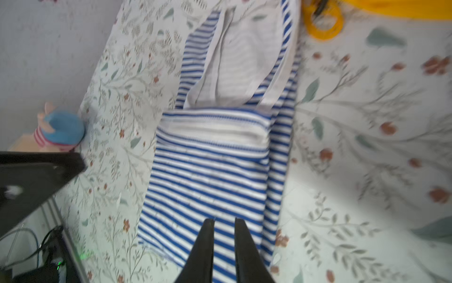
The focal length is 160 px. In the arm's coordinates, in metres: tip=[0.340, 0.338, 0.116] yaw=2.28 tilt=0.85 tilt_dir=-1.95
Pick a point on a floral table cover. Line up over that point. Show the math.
Floral table cover: pixel (366, 219)
Spot straight below the gripper: (257, 209)
Error right in the image ≈ 0.091 m
Error up in the image ≈ -0.007 m
Image right, in the arm's axes = (cos(yaw), sin(yaw)) = (cos(2.28), sin(2.28)) = (-0.651, 0.759)
Image up, in the arm's axes = (-sin(yaw), cos(yaw)) = (-0.759, -0.651)
Move = error right * image right + error up * image up = 0.091 * (-0.651, 0.759) + (-0.007) * (-0.759, -0.651) = (-0.054, 0.074) m
Goal = tip + move = (0.340, 0.338) + (-0.054, 0.074) = (0.286, 0.412) m
Length of the move = sqrt((-0.054)^2 + 0.074^2) = 0.092 m
Already lined up (within 0.02 m)? 0.092 >= 0.02, so no
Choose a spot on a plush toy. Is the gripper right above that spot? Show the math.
Plush toy: pixel (57, 136)
Spot straight below the gripper: (257, 209)
Error right in the image ≈ -0.422 m
Error up in the image ≈ 0.117 m
Image right, in the arm's axes = (cos(yaw), sin(yaw)) = (cos(2.28), sin(2.28)) = (-0.651, 0.759)
Image up, in the arm's axes = (-sin(yaw), cos(yaw)) = (-0.759, -0.651)
Move = error right * image right + error up * image up = -0.422 * (-0.651, 0.759) + 0.117 * (-0.759, -0.651) = (0.186, -0.396) m
Goal = tip + move = (0.340, 0.338) + (0.186, -0.396) = (0.526, -0.058) m
Length of the move = sqrt(0.186^2 + (-0.396)^2) = 0.438 m
Lined up (within 0.02 m)? 0.438 >= 0.02, so no
